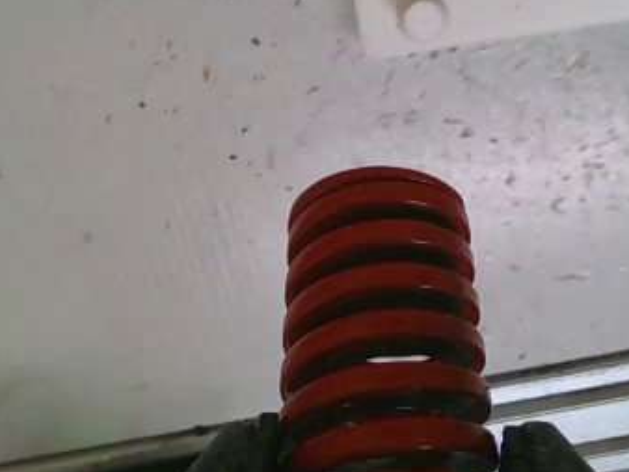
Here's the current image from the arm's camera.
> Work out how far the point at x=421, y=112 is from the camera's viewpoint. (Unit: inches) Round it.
11 inches
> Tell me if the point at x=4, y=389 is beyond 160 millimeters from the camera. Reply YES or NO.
YES
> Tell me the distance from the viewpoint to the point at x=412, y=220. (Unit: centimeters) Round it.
11 centimeters
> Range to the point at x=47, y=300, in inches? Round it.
12 inches
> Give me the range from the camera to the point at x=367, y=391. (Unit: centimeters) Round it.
9 centimeters
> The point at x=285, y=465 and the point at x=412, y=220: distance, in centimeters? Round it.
4 centimeters
